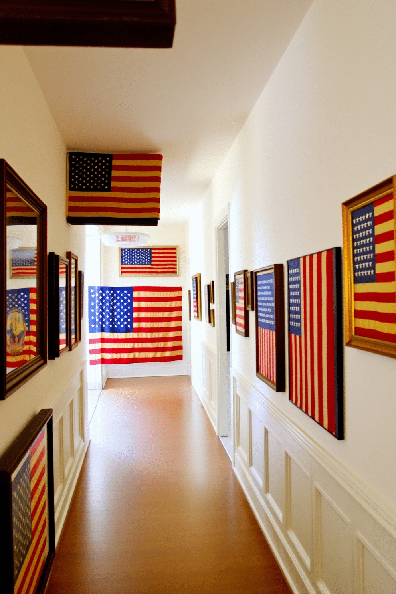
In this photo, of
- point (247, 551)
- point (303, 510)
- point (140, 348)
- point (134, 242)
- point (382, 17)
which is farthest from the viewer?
point (140, 348)

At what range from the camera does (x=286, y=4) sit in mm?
1888

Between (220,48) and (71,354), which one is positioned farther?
(71,354)

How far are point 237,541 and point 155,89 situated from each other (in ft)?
9.83

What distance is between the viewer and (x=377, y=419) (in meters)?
1.41

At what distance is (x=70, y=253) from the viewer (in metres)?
3.49

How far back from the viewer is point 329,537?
1.77m

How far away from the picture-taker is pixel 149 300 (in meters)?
8.29

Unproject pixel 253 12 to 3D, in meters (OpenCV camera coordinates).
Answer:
(0.26, -1.34, 1.94)

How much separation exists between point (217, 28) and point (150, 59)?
1.47 feet

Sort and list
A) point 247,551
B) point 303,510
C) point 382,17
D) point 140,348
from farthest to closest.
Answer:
point 140,348 > point 247,551 > point 303,510 > point 382,17

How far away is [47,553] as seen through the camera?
7.74 ft

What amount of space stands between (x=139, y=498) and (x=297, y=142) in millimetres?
2865

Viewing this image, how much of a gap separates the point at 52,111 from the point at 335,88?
2.12 metres

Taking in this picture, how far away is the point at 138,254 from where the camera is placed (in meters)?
8.30

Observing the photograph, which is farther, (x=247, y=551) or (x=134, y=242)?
(x=134, y=242)

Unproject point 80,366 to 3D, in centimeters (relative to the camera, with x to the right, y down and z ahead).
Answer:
(-119, 70, 416)

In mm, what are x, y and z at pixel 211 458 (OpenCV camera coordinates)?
(133, 1606, 4105)

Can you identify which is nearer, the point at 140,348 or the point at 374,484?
the point at 374,484

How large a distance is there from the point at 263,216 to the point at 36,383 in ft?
5.80

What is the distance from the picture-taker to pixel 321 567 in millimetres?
1881

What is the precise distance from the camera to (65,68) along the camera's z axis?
2.38 metres

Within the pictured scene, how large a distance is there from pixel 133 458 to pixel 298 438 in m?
2.50
